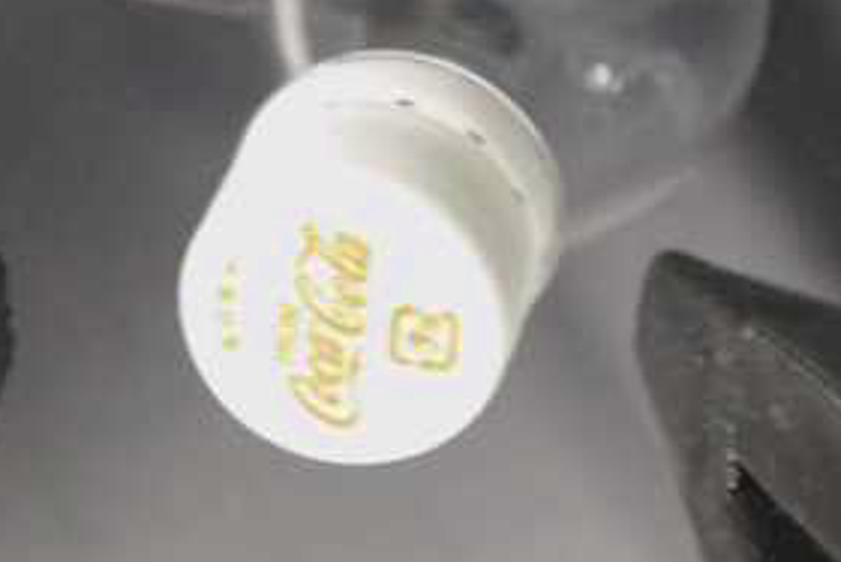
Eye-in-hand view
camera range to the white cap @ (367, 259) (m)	0.174
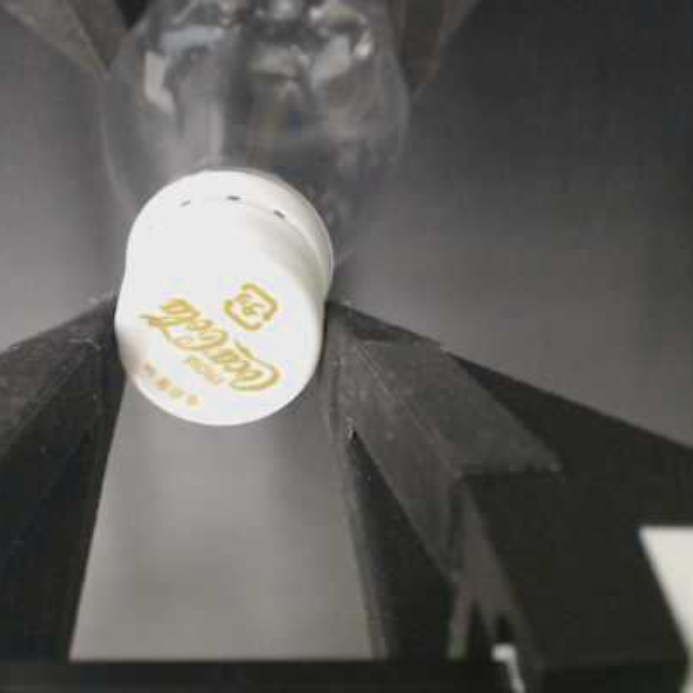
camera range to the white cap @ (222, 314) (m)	0.157
